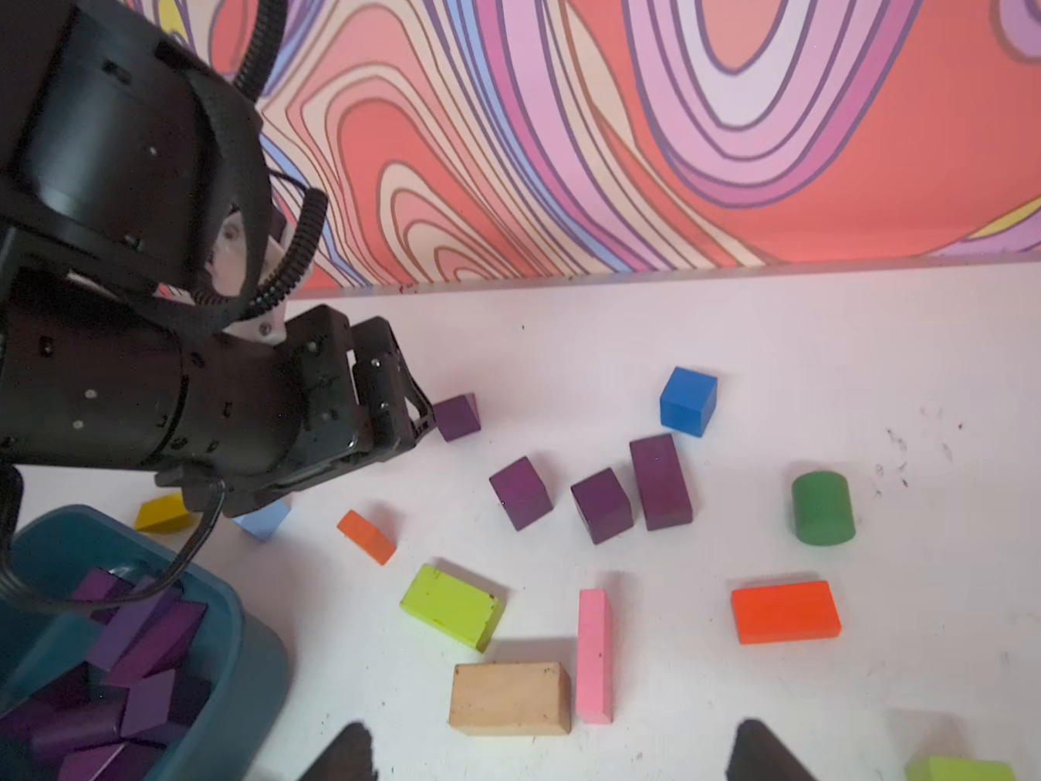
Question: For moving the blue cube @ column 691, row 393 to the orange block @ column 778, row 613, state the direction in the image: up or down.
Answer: down

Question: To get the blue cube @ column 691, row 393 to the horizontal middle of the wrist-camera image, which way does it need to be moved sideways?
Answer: left

